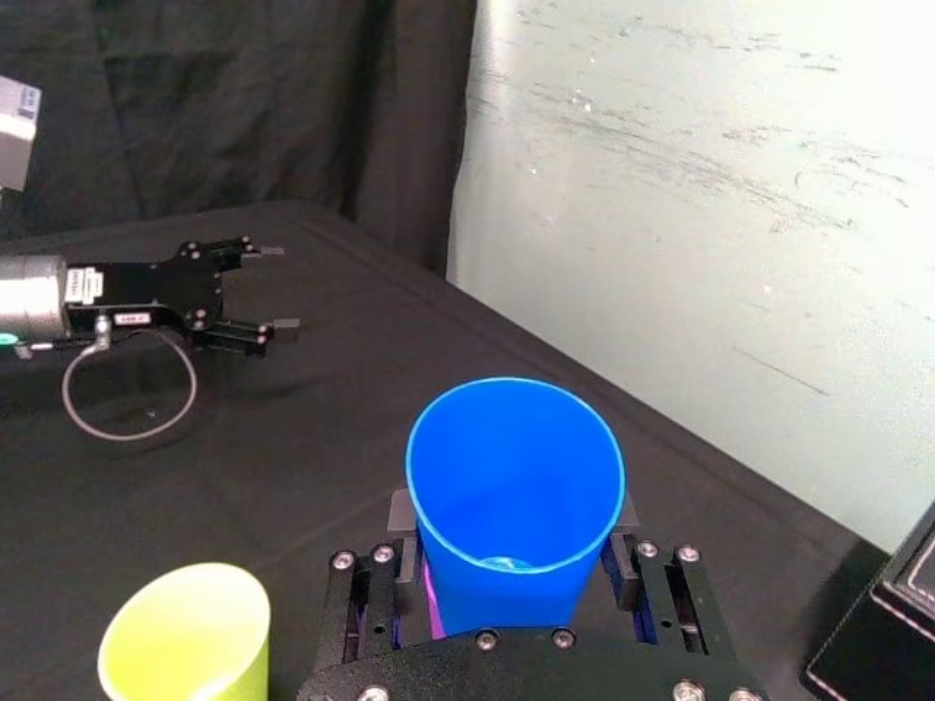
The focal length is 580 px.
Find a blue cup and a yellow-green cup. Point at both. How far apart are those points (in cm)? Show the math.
Blue cup: pixel (512, 498), depth ≈ 20.0 cm
Yellow-green cup: pixel (187, 649), depth ≈ 26.8 cm
Difference across the image ≈ 17.2 cm
Depth difference = 26.8 - 20.0 = 6.8 cm
Straight-line distance = √(difference across the image² + depth difference²) = √(17.2² + 6.8²) = 18.5 cm
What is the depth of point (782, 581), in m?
0.38
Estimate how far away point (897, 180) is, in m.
0.55
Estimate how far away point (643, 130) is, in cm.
73.8
